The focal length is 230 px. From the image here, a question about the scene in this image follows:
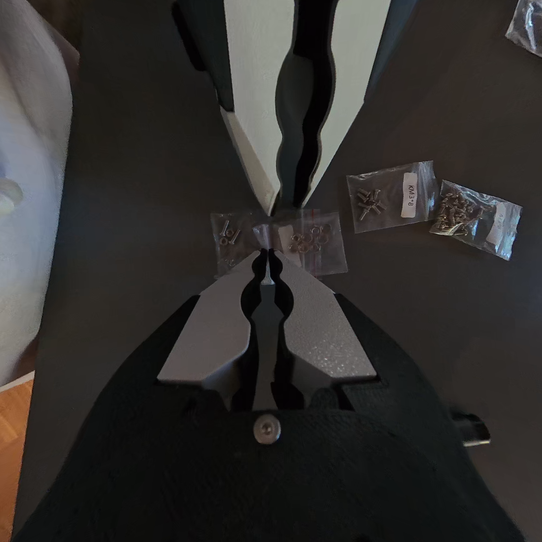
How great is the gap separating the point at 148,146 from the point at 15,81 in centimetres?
6.1

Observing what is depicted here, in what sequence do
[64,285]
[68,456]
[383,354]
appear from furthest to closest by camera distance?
[64,285] → [383,354] → [68,456]

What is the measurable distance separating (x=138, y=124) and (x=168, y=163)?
0.03m

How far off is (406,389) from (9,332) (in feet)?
0.67

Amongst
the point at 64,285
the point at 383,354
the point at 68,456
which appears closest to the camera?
the point at 68,456

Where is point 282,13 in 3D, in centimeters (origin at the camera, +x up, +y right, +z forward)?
(8.7, 0.4, 7.7)

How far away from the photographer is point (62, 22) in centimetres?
14.9

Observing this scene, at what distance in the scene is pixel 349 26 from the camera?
87 millimetres

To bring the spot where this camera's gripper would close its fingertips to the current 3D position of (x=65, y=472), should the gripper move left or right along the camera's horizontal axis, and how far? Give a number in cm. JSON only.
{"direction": "left", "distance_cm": 4.1}

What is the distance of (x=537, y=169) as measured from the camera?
163 millimetres

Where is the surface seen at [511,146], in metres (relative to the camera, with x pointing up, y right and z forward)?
(0.089, 0.171, 0.162)

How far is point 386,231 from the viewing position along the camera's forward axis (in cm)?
16.0

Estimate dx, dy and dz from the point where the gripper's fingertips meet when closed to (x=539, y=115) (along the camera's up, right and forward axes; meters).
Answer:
(0.098, 0.193, 0.009)

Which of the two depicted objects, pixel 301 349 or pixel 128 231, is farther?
pixel 128 231

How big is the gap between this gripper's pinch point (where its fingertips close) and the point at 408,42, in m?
0.17

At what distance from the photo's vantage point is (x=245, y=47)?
79 mm

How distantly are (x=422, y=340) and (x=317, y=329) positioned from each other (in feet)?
0.41

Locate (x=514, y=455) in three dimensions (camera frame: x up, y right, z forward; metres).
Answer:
(-0.134, 0.177, 0.165)

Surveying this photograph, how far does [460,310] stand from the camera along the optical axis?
162 mm

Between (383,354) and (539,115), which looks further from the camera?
(539,115)

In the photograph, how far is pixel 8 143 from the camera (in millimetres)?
113

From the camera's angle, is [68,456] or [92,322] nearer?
[68,456]

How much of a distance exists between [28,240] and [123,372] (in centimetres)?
12.0

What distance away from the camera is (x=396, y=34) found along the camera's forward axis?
3.74 inches

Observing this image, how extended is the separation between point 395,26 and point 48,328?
9.74 inches

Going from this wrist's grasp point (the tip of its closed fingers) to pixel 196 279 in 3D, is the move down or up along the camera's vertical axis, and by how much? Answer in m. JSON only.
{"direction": "down", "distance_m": 0.019}

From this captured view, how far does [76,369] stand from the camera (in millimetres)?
151
